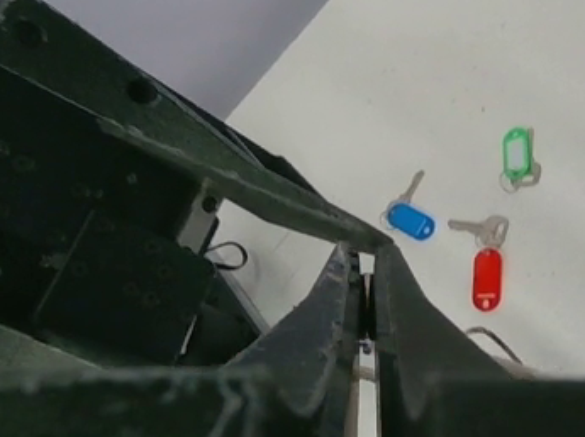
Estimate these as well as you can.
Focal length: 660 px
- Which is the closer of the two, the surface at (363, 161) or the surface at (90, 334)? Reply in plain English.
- Between the surface at (90, 334) and the surface at (363, 161), the nearer to the camera turns out to be the surface at (90, 334).
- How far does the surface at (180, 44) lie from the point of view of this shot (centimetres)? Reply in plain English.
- The depth of the surface at (180, 44) is 78.1 cm.
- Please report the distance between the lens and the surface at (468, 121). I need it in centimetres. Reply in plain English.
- The camera is separated from the surface at (468, 121) by 56.2 cm.
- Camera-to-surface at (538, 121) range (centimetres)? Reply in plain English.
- From the viewpoint of this photo, the surface at (538, 121) is 51.7 cm away.
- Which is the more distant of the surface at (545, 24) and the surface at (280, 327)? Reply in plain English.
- Between the surface at (545, 24) and the surface at (280, 327), the more distant from the lens is the surface at (545, 24).
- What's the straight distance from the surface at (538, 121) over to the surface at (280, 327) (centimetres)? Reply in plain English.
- distance from the surface at (538, 121) to the surface at (280, 327) is roughly 47.5 cm
